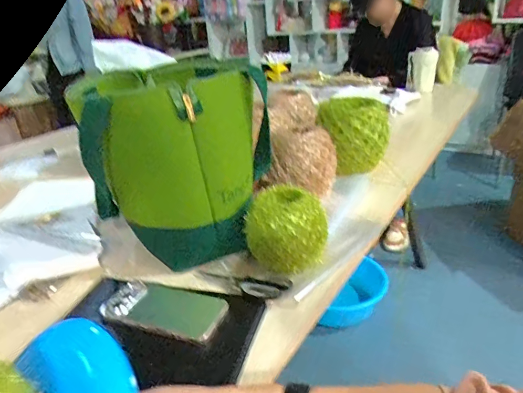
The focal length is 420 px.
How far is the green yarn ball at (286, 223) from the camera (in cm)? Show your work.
Edge pixels: (287, 184), (287, 275)
Actual span ≈ 14.1 cm
Apparent span = 275 - 184 = 91 px
Depth = focal length * actual span / apparent span = 420 * 14.1 / 91 = 65.1 cm
